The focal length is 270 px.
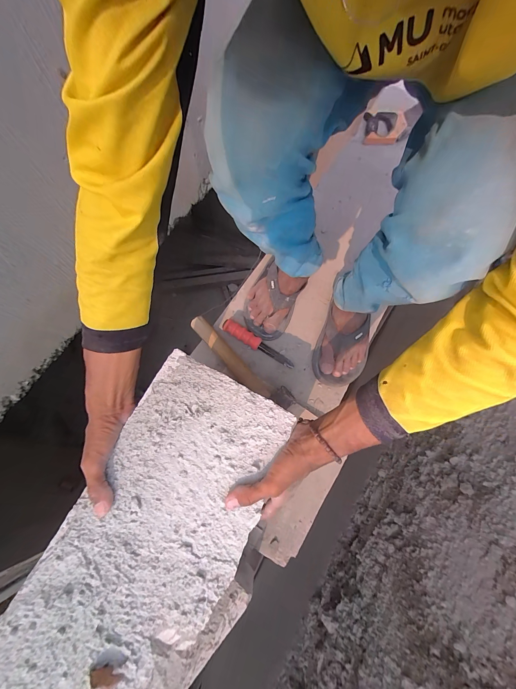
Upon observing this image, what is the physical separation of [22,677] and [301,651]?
555 mm

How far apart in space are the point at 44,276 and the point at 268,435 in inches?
27.37

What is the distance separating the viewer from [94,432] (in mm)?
331

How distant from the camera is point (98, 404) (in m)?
0.34

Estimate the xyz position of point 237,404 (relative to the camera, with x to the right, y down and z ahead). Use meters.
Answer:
(-0.027, 0.081, 0.361)

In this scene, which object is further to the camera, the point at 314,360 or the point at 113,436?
the point at 314,360

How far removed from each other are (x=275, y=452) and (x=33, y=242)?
2.339 ft

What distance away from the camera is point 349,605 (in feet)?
1.64

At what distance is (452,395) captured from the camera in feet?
0.76

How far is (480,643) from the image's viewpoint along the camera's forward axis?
287 millimetres

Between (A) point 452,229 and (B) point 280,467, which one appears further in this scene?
(B) point 280,467

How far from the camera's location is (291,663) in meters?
0.59

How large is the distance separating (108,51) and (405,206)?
0.778ft

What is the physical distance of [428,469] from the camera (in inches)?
19.96

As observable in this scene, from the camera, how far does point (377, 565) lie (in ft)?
1.67

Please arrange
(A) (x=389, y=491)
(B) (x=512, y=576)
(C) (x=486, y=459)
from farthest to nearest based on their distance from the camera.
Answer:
1. (A) (x=389, y=491)
2. (C) (x=486, y=459)
3. (B) (x=512, y=576)

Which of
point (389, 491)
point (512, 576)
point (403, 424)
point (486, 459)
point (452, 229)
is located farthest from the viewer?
point (389, 491)

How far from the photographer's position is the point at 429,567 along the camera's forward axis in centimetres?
39.6

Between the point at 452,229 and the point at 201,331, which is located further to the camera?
the point at 201,331

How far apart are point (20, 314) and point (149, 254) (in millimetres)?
601

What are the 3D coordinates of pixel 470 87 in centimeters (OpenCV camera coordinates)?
(14.7, -17.8, 18.7)

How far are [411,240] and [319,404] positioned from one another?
1.378ft

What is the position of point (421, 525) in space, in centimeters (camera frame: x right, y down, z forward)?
(27.6, 30.5, 45.5)
